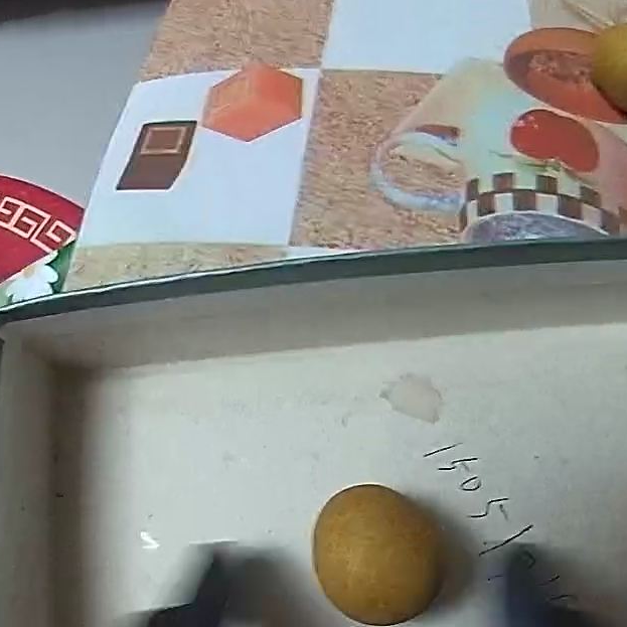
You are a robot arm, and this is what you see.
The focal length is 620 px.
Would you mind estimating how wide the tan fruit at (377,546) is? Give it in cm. About 2.4 cm.
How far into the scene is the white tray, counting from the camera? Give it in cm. About 13.9 cm.
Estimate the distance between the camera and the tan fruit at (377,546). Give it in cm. About 11.1 cm.
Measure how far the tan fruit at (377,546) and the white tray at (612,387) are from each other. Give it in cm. About 6.9 cm.
